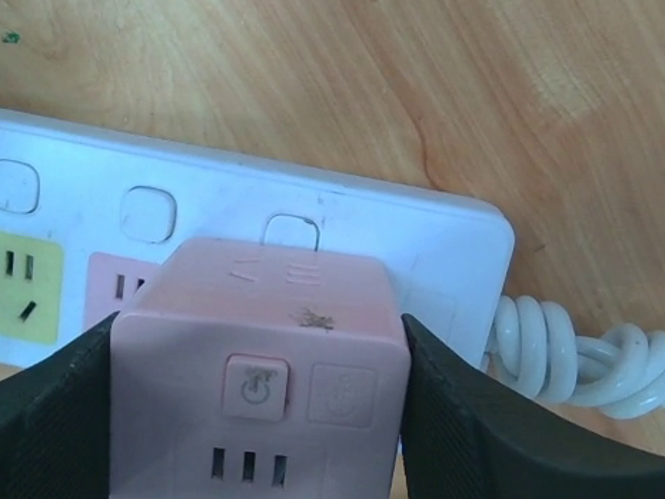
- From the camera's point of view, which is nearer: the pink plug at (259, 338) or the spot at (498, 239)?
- the pink plug at (259, 338)
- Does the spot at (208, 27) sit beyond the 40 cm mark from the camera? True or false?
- false
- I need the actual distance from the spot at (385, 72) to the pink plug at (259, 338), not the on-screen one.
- 10.6 cm
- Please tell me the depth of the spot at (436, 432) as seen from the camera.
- 10.3 cm
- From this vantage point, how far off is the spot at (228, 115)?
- 19.5 cm
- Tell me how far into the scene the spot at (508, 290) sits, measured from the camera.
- 20.5 cm
